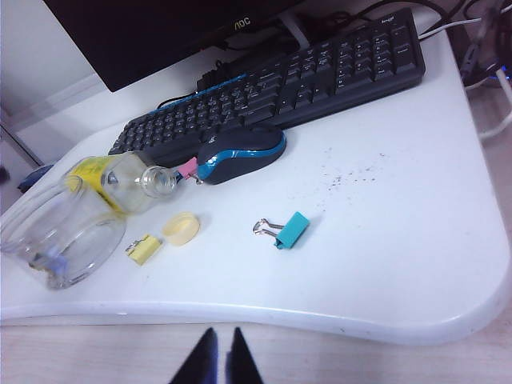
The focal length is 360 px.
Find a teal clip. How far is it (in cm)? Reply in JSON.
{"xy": [290, 232], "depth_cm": 24.6}
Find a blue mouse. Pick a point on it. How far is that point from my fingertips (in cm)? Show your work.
Where the fingertips would meet: at (226, 332), depth ≈ 9.6 cm
Blue mouse: at (234, 154), depth ≈ 34.4 cm
Ahead = object depth - fingertip depth = 34.4 - 9.6 = 24.8 cm
Right of the fingertips ≈ -1.6 cm
Down from the fingertips ≈ -7.2 cm
Straight-line distance = √(ahead² + right² + down²) = √(24.8² + (-1.6)² + (-7.2)²) = 25.9 cm
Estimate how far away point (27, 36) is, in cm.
71.0
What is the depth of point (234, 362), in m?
0.082
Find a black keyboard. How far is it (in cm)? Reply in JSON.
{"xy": [365, 64], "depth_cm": 36.4}
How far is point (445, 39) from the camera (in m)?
0.380
